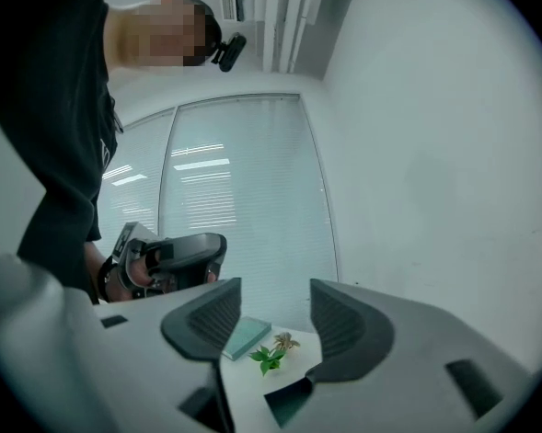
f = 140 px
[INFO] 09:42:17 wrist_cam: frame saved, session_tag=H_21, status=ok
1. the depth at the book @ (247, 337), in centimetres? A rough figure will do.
48 cm
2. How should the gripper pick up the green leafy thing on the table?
Gently, with a light grip
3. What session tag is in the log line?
H_21
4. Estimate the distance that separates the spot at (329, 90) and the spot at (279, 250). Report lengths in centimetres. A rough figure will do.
149 cm
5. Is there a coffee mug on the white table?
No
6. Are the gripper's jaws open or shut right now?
The gripper's jaws are open.
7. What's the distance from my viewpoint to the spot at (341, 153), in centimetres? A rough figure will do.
87 cm
